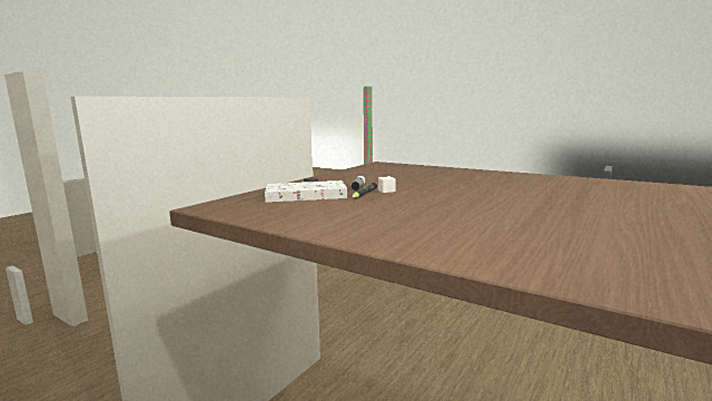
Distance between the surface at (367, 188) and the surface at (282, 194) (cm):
18
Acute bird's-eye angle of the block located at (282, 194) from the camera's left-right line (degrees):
9
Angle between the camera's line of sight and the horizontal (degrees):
13
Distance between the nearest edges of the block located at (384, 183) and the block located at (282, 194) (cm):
8
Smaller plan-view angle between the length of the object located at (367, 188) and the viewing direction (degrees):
23
